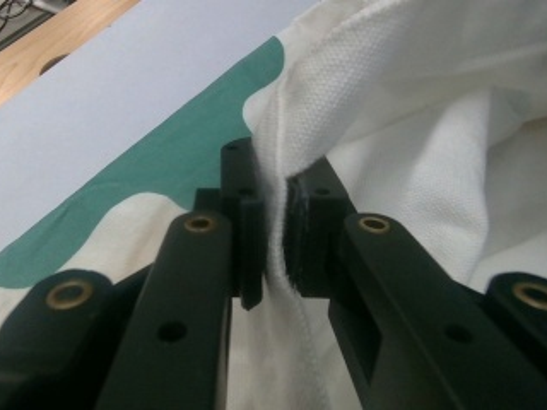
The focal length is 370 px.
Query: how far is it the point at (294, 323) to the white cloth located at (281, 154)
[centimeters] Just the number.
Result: 4.5
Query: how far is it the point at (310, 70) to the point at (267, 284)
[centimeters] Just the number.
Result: 6.6
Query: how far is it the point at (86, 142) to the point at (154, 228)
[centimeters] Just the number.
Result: 10.2
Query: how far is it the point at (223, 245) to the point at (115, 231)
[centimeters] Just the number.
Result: 16.3
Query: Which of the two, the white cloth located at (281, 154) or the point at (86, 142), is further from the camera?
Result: point at (86, 142)
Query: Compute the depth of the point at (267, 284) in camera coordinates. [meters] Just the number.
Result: 0.095
